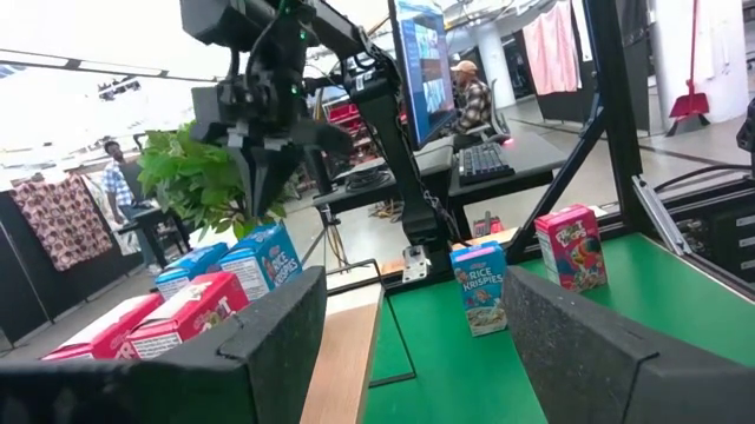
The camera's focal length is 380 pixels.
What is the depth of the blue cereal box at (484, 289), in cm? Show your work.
Real size ≈ 12.7 cm
Endpoints: (474, 246), (495, 330)
Size in pixels = √((495 - 474)² + (330 - 246)²) = 87 px
Distance = focal length × real size / size in pixels = 380 × 12.7 / 87 = 55.5 cm
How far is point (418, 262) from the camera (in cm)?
81.5
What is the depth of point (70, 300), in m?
4.32
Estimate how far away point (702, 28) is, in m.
3.41
